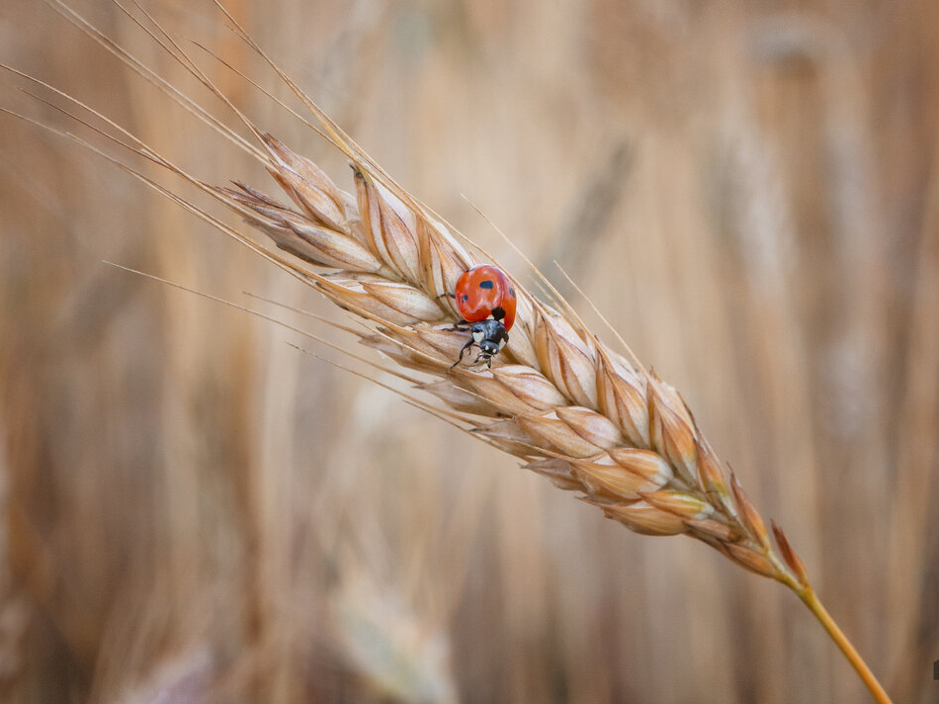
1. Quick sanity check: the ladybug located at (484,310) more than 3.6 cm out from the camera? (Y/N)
Y
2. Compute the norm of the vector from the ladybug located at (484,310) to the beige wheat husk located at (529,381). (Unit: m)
Somewhere around 0.009 m.
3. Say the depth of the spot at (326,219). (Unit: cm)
Close to 5.5 cm.
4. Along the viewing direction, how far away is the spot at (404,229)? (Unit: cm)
Its depth is about 5.8 cm.
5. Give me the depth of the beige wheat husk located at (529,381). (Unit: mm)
The beige wheat husk located at (529,381) sits about 54 mm away.
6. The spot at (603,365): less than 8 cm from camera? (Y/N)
Y
